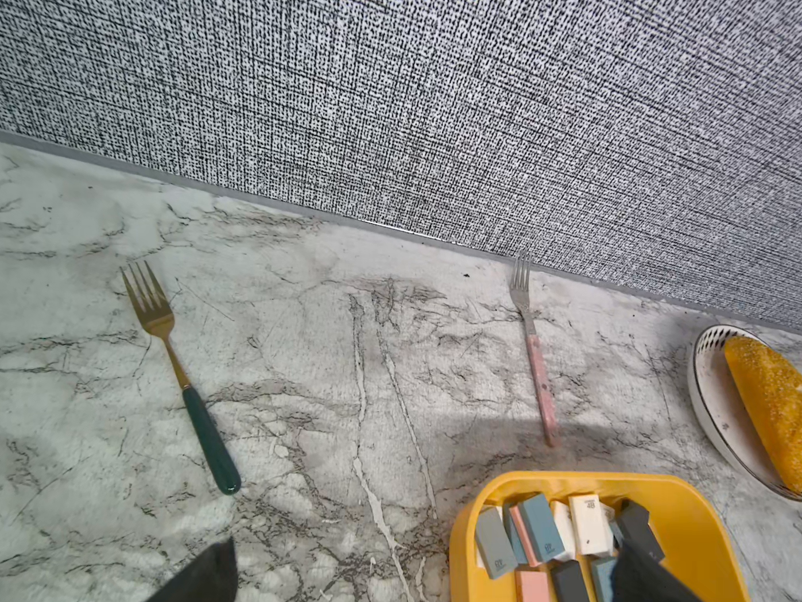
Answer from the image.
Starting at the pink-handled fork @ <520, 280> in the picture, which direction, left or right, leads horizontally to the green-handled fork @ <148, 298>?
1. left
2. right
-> 1. left
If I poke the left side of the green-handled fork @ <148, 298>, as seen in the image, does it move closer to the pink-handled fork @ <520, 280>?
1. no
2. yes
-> 2. yes
